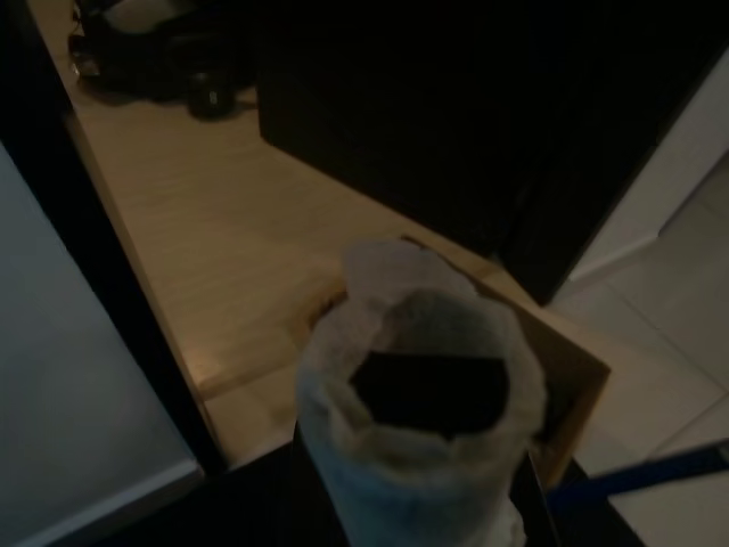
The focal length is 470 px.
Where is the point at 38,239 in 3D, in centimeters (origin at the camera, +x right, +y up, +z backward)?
(-20.6, 1.9, -28.7)

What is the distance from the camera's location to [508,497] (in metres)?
0.079

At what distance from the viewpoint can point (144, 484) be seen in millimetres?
575

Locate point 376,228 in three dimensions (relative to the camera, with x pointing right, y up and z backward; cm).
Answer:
(1.6, 9.7, -107.0)

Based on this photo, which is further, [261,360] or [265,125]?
[265,125]

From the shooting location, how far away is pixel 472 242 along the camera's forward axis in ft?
3.430

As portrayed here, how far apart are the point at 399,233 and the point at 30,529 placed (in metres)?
0.803

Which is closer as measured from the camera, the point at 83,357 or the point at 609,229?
the point at 83,357

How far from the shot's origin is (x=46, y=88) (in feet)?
0.765

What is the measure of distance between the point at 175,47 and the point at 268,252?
0.675 m

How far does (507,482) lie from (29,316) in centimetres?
35.8

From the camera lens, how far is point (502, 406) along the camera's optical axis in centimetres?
7.9

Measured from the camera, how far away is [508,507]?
0.079 metres

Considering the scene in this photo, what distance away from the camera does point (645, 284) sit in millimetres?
1055

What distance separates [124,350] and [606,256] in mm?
906

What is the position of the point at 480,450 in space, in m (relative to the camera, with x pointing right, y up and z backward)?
(0.017, -0.028, -0.071)

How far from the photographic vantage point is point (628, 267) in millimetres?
1084

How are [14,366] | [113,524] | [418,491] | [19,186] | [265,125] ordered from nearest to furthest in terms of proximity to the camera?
[418,491] < [19,186] < [14,366] < [113,524] < [265,125]

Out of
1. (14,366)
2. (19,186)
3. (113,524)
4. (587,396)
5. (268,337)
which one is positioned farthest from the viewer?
(268,337)

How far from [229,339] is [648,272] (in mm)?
945

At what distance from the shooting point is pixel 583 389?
78.3 centimetres

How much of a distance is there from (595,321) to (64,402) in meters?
0.941

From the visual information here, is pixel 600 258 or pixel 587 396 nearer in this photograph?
pixel 587 396
